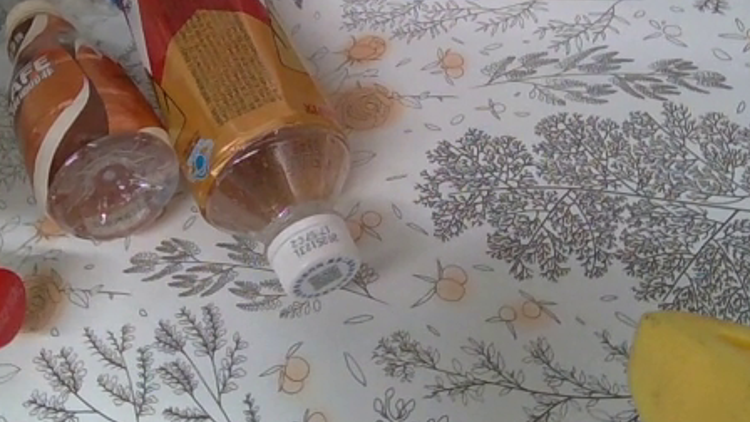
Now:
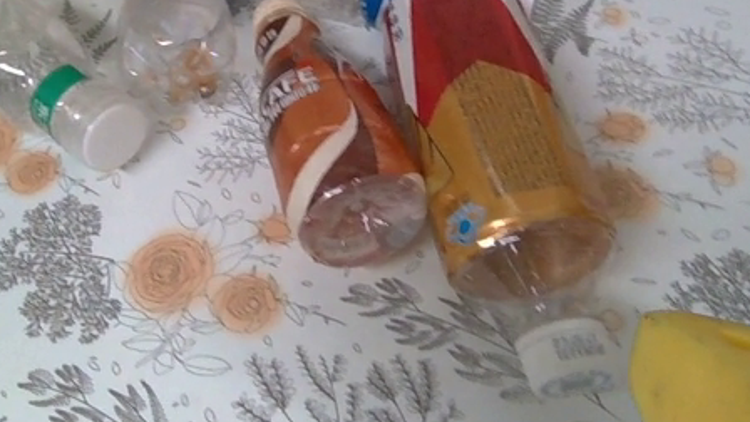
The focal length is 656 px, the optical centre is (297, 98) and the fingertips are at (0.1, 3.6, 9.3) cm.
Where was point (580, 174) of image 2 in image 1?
[299, 88]
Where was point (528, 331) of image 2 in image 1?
[272, 240]
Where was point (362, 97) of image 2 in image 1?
[98, 71]
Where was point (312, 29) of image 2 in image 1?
[61, 25]
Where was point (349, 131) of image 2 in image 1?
[81, 102]
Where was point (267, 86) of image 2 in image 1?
[11, 85]
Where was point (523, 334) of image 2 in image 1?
[269, 244]
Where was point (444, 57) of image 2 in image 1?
[167, 15]
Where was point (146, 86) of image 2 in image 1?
out of view
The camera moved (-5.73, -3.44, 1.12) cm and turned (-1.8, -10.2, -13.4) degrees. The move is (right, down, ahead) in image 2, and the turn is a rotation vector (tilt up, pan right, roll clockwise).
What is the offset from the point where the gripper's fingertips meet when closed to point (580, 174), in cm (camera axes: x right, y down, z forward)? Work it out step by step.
Match in image 1: (299, 88)
Lens distortion: small
Without the rotation = (299, 88) rotated by (1.8, 10.2, 13.4) degrees = (421, 82)
Shift in x = 421 - 580 = -159 px
Pixels from centre = 421 - 297 = 124 px
Depth = (focal length * move right - pixels from centre * move ahead) / shift = (656 * (-5.73) - 124 * 1.12) / (-159) = (-3758.88 - 138.88) / (-159) = -3897.76 / (-159) = 24.5 cm
Right of the camera = (x - centre x) * depth / focal length = (580 - 297) * 24.5 / 656 = 10.6 cm
Down from the camera = (y - centre y) * depth / focal length = (174 - 98) * 24.5 / 656 = 2.8 cm
From the fingertips = (right, down, depth) - fingertips = (10.6, 2.8, 24.5) - (0.1, 3.6, 9.3) = (10.5, -0.8, 15.2) cm
Is that point where the fingertips would close? no
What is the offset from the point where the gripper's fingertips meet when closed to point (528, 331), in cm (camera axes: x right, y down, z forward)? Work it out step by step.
Match in image 1: (272, 240)
Lens distortion: small
Without the rotation = (272, 240) rotated by (1.8, 10.2, 13.4) degrees = (358, 223)
Shift in x = 358 - 528 = -170 px
Pixels from centre = 358 - 297 = 61 px
Depth = (focal length * move right - pixels from centre * move ahead) / shift = (656 * (-5.73) - 61 * 1.12) / (-170) = (-3758.88 - 68.32) / (-170) = -3827.2 / (-170) = 22.5 cm
Right of the camera = (x - centre x) * depth / focal length = (528 - 297) * 22.5 / 656 = 7.9 cm
Down from the camera = (y - centre y) * depth / focal length = (331 - 98) * 22.5 / 656 = 8.0 cm
From the fingertips = (right, down, depth) - fingertips = (7.9, 8.0, 22.5) - (0.1, 3.6, 9.3) = (7.8, 4.4, 13.2) cm
Is that point where the fingertips would close? no
